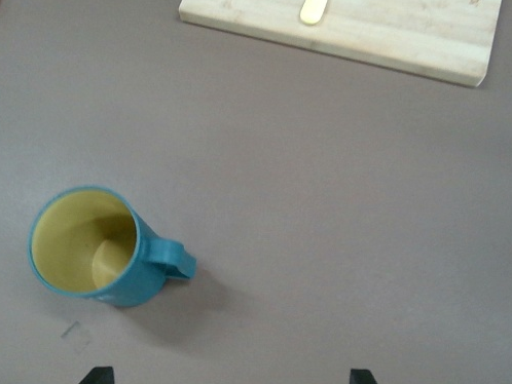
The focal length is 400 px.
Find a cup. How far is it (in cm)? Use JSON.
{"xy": [93, 250], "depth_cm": 36.8}
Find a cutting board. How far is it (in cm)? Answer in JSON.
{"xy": [435, 34], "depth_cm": 40.8}
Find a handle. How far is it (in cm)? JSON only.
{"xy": [312, 10], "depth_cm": 41.7}
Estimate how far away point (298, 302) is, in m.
0.36
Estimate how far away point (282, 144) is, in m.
0.40
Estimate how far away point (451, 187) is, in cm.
38.1
